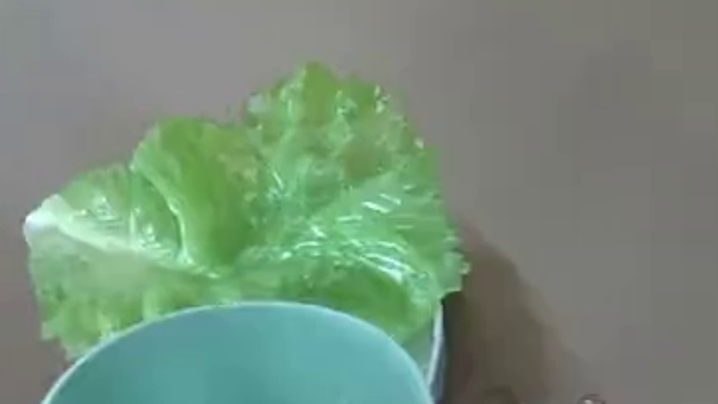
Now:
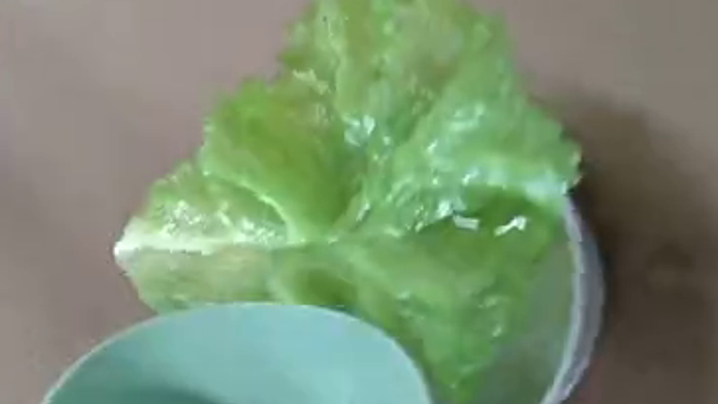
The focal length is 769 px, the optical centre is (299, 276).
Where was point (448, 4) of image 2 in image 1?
[396, 115]
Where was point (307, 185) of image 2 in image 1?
[220, 219]
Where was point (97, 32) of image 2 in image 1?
[60, 26]
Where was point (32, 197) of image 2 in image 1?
out of view
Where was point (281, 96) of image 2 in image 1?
[223, 140]
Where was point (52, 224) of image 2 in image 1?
out of view
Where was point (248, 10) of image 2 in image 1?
[211, 62]
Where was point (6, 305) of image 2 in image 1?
out of view
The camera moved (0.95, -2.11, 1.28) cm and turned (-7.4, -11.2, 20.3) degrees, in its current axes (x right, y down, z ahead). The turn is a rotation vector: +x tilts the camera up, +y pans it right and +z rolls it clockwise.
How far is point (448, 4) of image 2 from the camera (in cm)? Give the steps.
In image 1: (396, 115)
Lens distortion: small
Without the rotation = (396, 115) rotated by (7.4, 11.2, -20.3) degrees = (472, -52)
Parallax in y = -52 − 4 = -56 px
Pixels from centre = -52 − 276 = -328 px
Depth = (focal length × move down − pixels from centre × move ahead) ÷ parallax = (769 × (-2.11) − (-328) × 1.28) ÷ (-56) = (-1622.59 − (-419.84)) ÷ (-56) = -1202.75 ÷ (-56) = 21.5 cm
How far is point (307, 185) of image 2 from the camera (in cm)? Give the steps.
In image 1: (220, 219)
Lens distortion: small
Without the rotation = (220, 219) rotated by (7.4, 11.2, -20.3) degrees = (335, 125)
Parallax in y = 125 − 185 = -60 px
Pixels from centre = 125 − 276 = -151 px
Depth = (focal length × move down − pixels from centre × move ahead) ÷ parallax = (769 × (-2.11) − (-151) × 1.28) ÷ (-60) = (-1622.59 − (-193.28)) ÷ (-60) = -1429.31 ÷ (-60) = 23.8 cm
